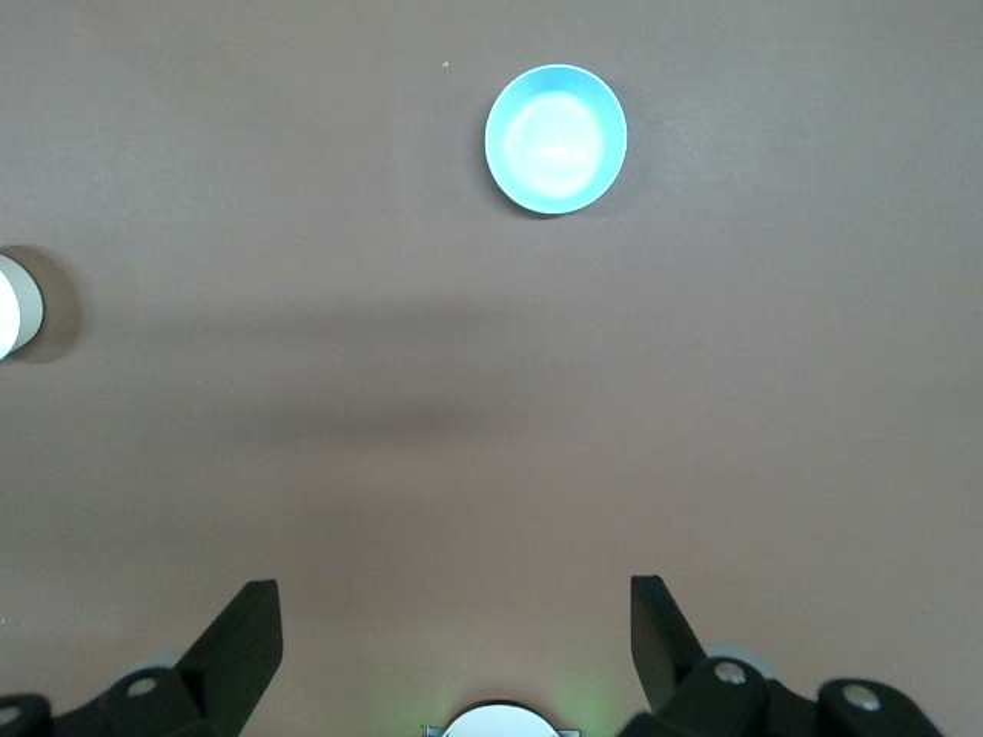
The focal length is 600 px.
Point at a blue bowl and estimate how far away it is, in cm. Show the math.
Pixel: (558, 129)
Opposite edges: (556, 65), (556, 214)
Apparent size = 214 − 65 = 149 px
Actual size ≈ 12.4 cm
Depth = focal length × actual size / apparent size = 600 × 12.4 / 149 = 49.9 cm
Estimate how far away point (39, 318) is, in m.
0.589
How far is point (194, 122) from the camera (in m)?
0.552
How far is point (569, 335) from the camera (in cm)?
58.2
